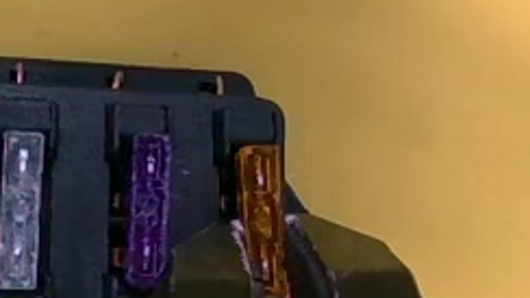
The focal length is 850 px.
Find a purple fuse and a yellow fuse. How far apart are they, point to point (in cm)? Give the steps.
Purple fuse: pixel (150, 168), depth ≈ 11.7 cm
Yellow fuse: pixel (257, 162), depth ≈ 11.8 cm
Gap in the image plane ≈ 1.5 cm
Depth gap = 11.8 − 11.7 = 0.1 cm
Distance = √(gap in the image plane² + depth gap²) = √(1.5² + 0.1²) = 1.5 cm
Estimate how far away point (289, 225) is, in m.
0.108
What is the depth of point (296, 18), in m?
0.151
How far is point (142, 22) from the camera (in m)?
0.145
